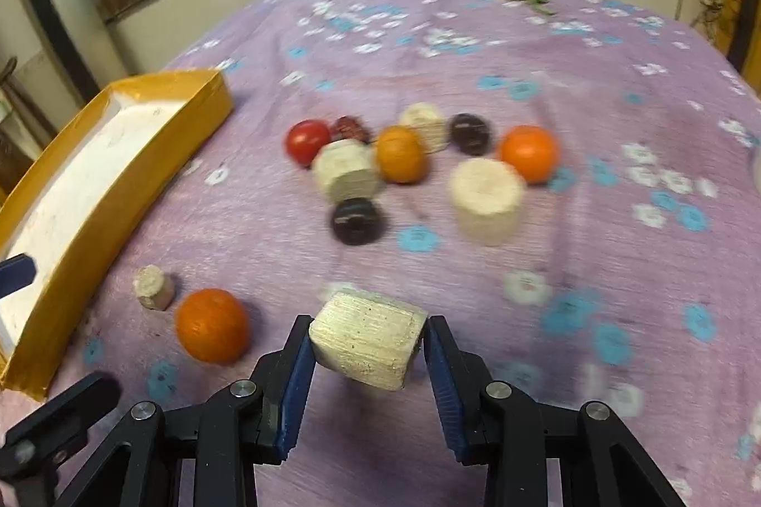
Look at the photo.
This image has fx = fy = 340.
**which one is more distant the purple flowered cloth or the pale fruit chunk at pixel <364, 335>**
the purple flowered cloth

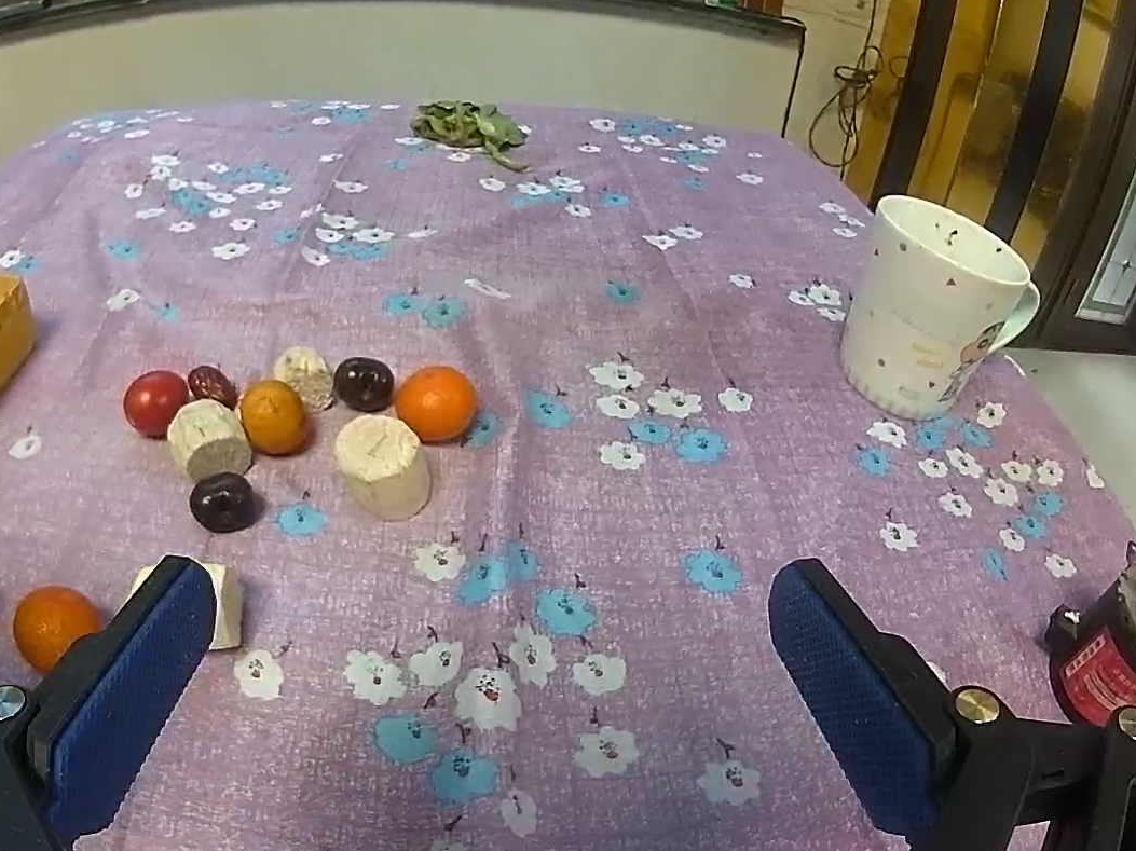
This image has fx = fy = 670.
**which one is more distant the purple flowered cloth or the white mug**
the white mug

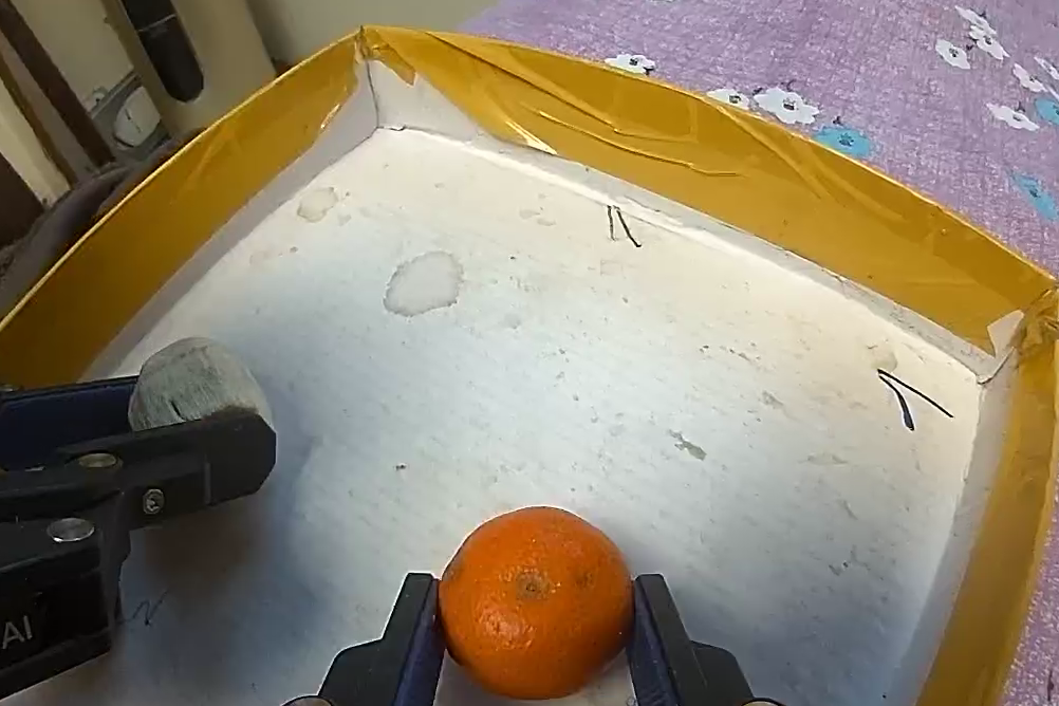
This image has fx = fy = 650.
**which one is more distant the purple cloth or the orange at pixel <535, 594>**
the purple cloth

